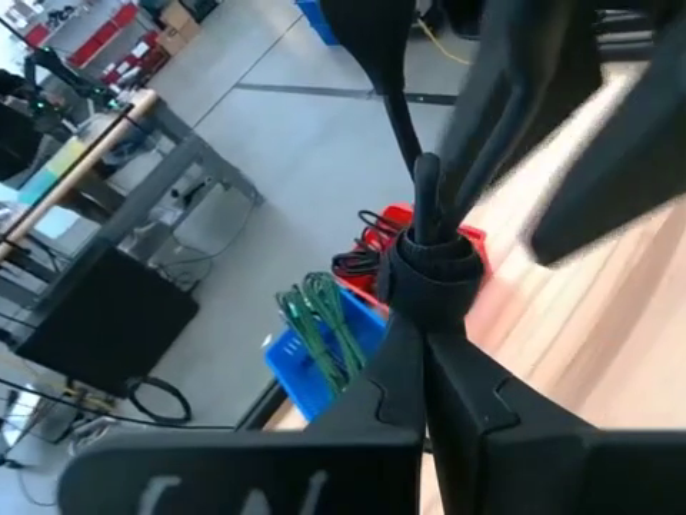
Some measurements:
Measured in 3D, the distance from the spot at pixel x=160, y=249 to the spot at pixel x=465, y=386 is 3.25 meters.
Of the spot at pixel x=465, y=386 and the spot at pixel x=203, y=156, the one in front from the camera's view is the spot at pixel x=465, y=386.
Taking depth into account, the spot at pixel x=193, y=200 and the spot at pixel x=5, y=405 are 1.74 meters apart.
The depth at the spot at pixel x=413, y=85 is 2.67 meters.
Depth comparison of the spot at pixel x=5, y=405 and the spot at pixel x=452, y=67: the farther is the spot at pixel x=5, y=405.
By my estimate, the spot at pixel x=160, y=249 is 3.10 meters from the camera.
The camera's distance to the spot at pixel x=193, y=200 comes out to 3.05 meters.
